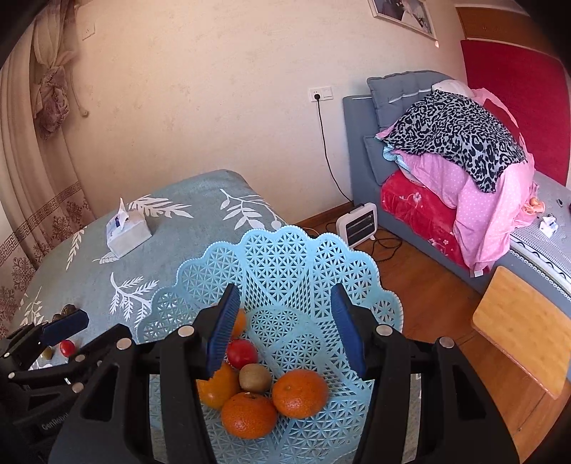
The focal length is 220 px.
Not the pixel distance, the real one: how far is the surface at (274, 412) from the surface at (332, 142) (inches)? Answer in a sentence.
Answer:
The actual distance between the surface at (274, 412) and the surface at (332, 142) is close to 59.7 inches.
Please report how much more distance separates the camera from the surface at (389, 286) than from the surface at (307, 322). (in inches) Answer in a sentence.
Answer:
The distance from the camera to the surface at (389, 286) exceeds that to the surface at (307, 322) by 34.4 inches.
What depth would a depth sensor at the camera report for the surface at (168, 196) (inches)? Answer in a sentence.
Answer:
In camera coordinates, the surface at (168, 196) has a depth of 20.5 inches.
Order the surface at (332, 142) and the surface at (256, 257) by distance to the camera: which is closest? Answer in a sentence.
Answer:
Of the surface at (332, 142) and the surface at (256, 257), nearest the camera position is the surface at (256, 257).
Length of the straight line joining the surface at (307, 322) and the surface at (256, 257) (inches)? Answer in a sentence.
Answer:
The real-world distance between the surface at (307, 322) and the surface at (256, 257) is approximately 3.3 inches.
